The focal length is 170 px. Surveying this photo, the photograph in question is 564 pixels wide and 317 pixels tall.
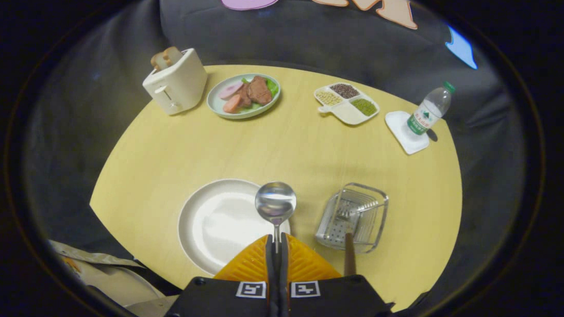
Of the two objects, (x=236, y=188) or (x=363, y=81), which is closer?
(x=236, y=188)

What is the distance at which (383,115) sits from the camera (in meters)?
0.42

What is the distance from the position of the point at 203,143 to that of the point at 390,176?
17.65 inches

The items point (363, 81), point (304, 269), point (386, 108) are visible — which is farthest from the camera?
point (363, 81)

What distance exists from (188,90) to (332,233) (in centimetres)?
53.2

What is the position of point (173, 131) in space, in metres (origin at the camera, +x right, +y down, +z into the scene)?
(-0.310, -0.095, 0.410)

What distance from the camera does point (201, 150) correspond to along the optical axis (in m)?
0.37

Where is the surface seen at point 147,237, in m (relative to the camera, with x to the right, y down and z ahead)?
(-0.326, 0.211, 0.263)

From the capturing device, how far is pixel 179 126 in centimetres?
42.0

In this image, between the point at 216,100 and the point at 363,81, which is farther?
the point at 363,81

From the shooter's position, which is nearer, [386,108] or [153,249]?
[153,249]

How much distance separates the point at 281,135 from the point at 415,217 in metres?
0.39

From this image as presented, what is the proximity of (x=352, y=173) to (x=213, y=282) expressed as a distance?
1.097ft

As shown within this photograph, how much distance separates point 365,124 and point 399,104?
0.22 m

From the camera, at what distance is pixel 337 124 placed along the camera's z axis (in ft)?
1.31

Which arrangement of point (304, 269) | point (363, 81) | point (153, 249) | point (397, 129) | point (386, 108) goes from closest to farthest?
1. point (304, 269)
2. point (153, 249)
3. point (397, 129)
4. point (386, 108)
5. point (363, 81)

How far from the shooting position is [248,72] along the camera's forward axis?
0.55 metres

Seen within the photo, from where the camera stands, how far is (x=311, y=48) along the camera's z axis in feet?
1.64

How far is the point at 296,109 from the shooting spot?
0.43m

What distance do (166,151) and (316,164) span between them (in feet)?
1.25

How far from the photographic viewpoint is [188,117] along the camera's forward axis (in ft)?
1.43

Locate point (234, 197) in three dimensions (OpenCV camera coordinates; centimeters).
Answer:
(-9.0, 8.4, 30.2)

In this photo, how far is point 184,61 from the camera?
0.34 metres
